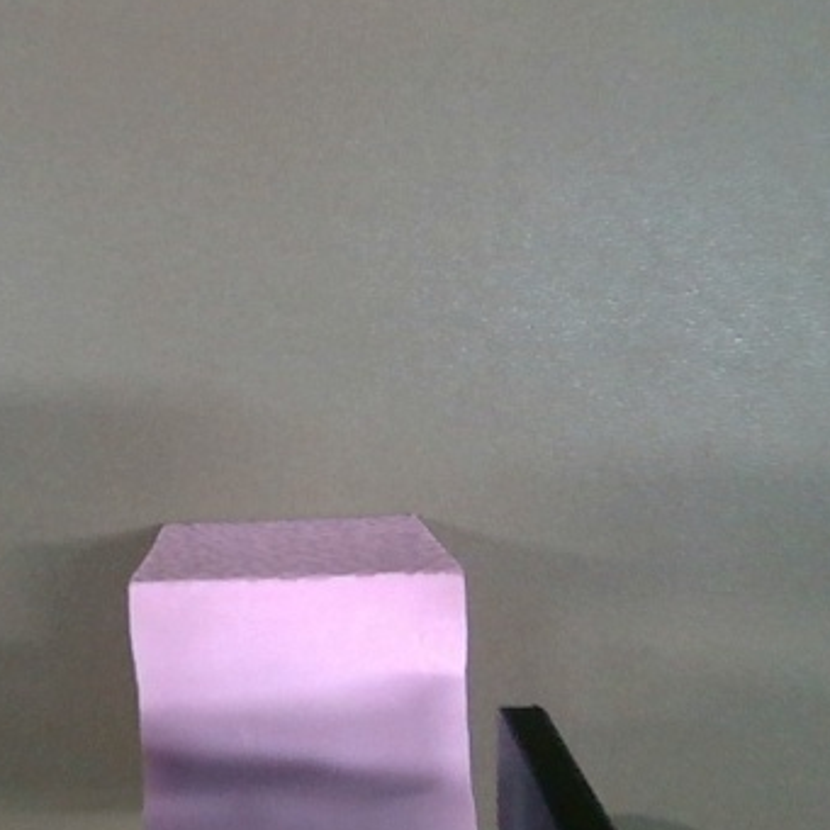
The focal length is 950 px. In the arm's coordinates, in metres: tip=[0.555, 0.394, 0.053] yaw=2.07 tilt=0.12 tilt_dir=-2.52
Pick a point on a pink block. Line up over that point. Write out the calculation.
Pink block: at (298, 728)
Where the gripper would land: (221, 723)
Offset right in the image ≈ 0.013 m
Offset up in the image ≈ 0.001 m
Image right, in the arm's axes = (cos(yaw), sin(yaw)) = (cos(2.07), sin(2.07)) = (-0.479, 0.878)
Image up, in the arm's axes = (-sin(yaw), cos(yaw)) = (-0.878, -0.479)
Move = offset right × image right + offset up × image up = 0.013 × (-0.479, 0.878) + 0.001 × (-0.878, -0.479) = (-0.007, 0.011) m
New position = tip + move = (0.555, 0.394) + (-0.007, 0.011) = (0.548, 0.405) m
Distance to move = √((-0.007)² + 0.011²) = 0.013 m
Lined up before moving (within 0.02 m)? 0.013 < 0.02, so yes
